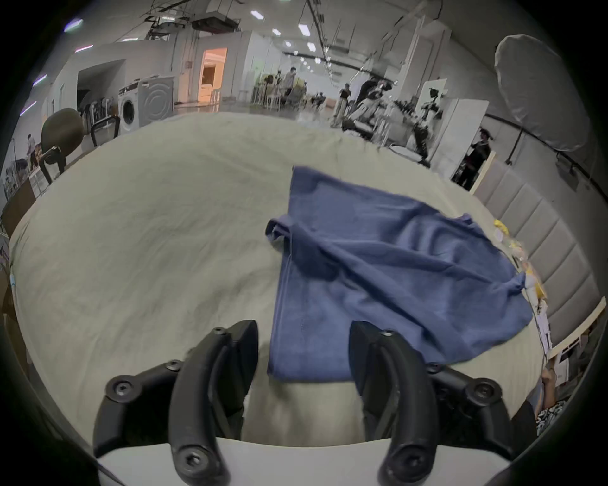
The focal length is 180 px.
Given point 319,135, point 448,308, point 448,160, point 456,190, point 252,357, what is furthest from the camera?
point 448,160

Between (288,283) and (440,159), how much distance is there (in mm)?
3586

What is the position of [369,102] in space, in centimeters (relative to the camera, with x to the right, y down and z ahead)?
(131.1, -283.9, 273.0)

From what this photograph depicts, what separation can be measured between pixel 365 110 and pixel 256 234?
4.083 m

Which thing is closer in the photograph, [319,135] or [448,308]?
[448,308]

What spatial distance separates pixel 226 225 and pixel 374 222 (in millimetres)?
183

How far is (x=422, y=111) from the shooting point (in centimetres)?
179.0

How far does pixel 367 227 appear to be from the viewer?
221 mm

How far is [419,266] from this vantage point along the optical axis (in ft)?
0.595

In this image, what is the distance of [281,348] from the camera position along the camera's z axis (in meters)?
0.110

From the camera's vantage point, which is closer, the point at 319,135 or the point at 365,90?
the point at 319,135

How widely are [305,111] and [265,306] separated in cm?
655.4

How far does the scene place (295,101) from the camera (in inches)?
185.82

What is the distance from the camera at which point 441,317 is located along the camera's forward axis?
142 millimetres

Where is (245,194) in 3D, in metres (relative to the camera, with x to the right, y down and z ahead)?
(-0.078, -0.065, 0.226)

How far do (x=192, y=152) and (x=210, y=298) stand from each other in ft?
1.103

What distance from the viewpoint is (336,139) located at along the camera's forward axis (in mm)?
605

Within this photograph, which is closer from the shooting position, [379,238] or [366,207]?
[379,238]

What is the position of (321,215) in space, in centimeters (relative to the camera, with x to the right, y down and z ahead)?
(2.2, -3.5, 22.0)

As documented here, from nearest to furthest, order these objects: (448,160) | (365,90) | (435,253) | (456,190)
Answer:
(435,253) < (456,190) < (448,160) < (365,90)

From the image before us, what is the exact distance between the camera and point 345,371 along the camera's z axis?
4.14 inches

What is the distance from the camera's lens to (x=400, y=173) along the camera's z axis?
0.491m

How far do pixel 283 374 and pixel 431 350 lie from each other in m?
0.138
